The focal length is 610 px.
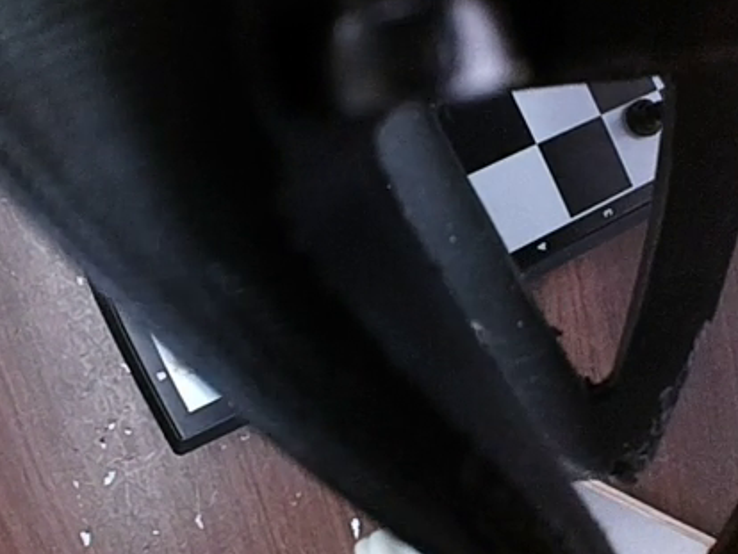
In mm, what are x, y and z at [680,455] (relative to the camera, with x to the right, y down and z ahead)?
(144, 83, 247)

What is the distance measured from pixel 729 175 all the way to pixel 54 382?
24.0 cm

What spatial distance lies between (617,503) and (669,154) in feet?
0.710

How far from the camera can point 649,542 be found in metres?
0.242

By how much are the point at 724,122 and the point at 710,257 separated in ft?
0.060

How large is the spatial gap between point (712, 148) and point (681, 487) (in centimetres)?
23.7

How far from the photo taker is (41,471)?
8.74 inches

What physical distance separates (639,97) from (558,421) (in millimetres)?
191

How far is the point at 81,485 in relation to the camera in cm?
22.4

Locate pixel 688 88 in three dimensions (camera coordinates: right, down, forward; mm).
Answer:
(40, -24, 67)

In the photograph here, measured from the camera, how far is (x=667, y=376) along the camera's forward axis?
0.256 feet

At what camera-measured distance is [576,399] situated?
0.082 meters

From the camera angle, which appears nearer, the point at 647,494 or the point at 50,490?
the point at 50,490

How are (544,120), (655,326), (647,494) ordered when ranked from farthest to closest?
1. (647,494)
2. (544,120)
3. (655,326)

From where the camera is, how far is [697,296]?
7.4cm

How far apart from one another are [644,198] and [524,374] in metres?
0.178

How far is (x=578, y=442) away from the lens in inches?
3.26

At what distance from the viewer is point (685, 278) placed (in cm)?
7.4

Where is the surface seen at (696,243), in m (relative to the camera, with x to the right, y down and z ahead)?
(0.043, -0.005, 0.072)

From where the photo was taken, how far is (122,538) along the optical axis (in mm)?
226

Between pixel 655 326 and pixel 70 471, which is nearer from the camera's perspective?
pixel 655 326

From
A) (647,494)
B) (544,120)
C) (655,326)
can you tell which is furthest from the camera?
(647,494)
